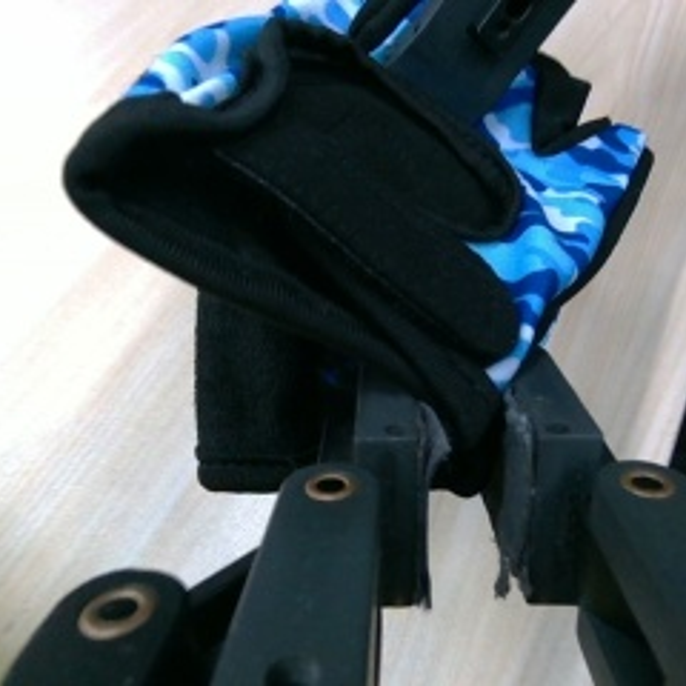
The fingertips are 5 cm off the table.
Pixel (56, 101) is 0 cm above the table.
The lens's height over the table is 15 cm.
